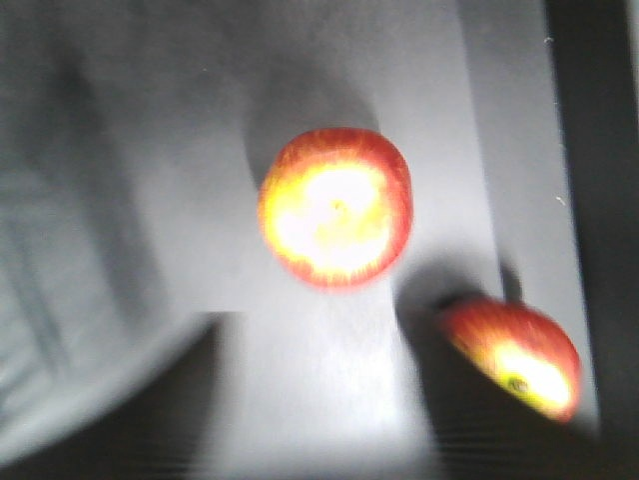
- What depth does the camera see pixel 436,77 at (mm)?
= 270
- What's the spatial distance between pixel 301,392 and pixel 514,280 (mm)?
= 142
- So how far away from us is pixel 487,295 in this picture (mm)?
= 290
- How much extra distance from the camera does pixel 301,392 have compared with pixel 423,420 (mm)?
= 186
